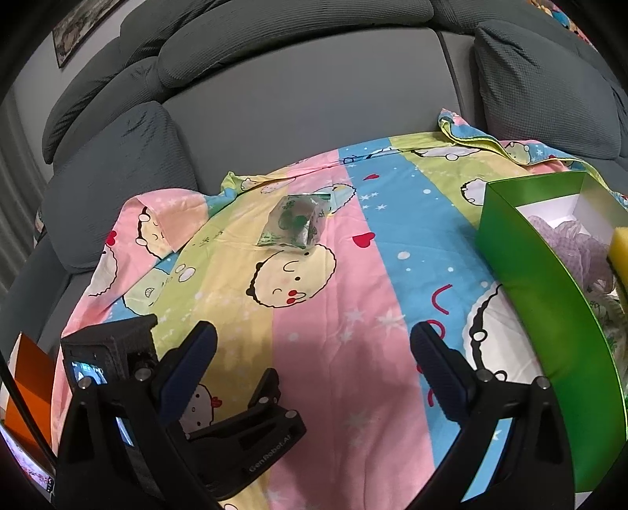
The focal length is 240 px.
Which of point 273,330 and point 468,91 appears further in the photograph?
point 468,91

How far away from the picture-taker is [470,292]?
0.180 metres

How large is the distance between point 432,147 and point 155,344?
0.589 meters

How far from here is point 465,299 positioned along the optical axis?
0.178 meters

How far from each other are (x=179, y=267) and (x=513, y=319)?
466mm

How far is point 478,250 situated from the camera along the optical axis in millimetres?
208

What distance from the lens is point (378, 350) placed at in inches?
6.83

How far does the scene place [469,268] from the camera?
0.649 ft

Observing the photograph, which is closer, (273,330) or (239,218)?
(273,330)

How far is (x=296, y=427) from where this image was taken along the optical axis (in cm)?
11.9

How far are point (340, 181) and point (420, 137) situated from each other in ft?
0.800

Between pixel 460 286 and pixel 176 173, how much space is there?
552 millimetres

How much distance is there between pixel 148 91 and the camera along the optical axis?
412 millimetres

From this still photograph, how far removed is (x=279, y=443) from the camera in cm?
10.3

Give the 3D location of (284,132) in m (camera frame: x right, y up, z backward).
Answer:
(-0.074, 0.293, -0.519)

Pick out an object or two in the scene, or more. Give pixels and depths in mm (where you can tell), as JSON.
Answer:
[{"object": "sofa", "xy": [294, 98], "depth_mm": 475}, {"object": "box", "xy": [550, 298]}, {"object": "sheet", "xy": [353, 314], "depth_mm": 205}]

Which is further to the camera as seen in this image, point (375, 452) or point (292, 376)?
point (292, 376)

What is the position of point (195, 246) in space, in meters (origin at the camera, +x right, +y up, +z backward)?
(-0.229, 0.018, -0.419)
